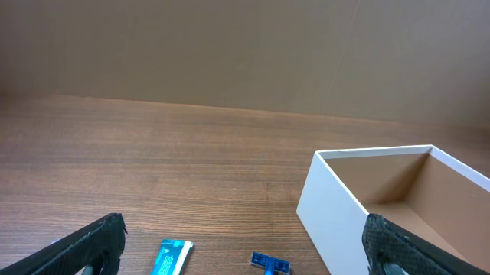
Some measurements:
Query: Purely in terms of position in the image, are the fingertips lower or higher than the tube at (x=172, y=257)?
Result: The fingertips are higher in the image.
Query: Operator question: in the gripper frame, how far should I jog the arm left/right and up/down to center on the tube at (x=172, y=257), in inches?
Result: Go 2.9 inches to the left and 5.7 inches down.
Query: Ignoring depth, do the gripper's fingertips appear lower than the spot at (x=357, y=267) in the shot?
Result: No.
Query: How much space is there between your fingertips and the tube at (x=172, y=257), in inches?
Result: I estimate 7.5 inches.
